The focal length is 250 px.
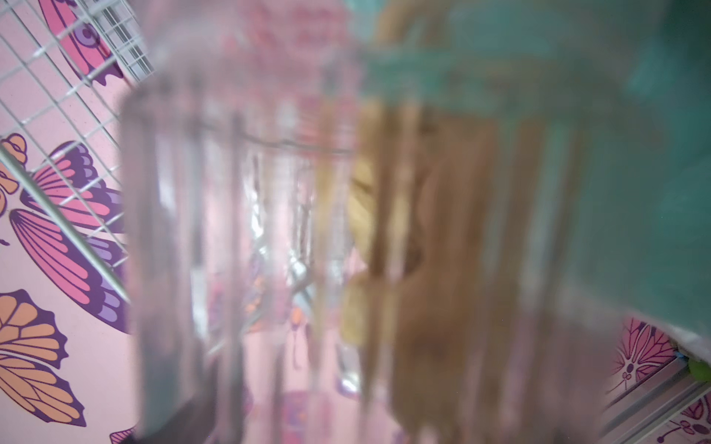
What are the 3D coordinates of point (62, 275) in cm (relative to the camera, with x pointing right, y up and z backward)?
(-35.8, -6.9, -31.7)

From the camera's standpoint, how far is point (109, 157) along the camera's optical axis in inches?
11.68

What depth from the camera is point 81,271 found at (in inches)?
12.55

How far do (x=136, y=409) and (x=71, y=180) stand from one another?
29.8cm

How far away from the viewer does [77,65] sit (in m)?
0.269

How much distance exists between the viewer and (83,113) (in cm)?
28.3

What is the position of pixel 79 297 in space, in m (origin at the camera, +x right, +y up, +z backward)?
(-0.343, -0.098, -0.323)

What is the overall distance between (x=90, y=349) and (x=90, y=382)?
0.164ft

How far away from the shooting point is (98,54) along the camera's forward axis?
0.883ft

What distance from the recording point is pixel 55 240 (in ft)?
1.018

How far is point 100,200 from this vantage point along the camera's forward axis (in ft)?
1.007

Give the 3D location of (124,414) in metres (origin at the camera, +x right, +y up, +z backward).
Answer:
(-0.318, -0.269, -0.362)

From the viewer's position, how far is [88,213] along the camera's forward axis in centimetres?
31.2

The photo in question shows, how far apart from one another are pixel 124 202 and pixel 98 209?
9.5 cm

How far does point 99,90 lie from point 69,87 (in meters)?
0.028

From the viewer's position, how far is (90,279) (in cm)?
32.1
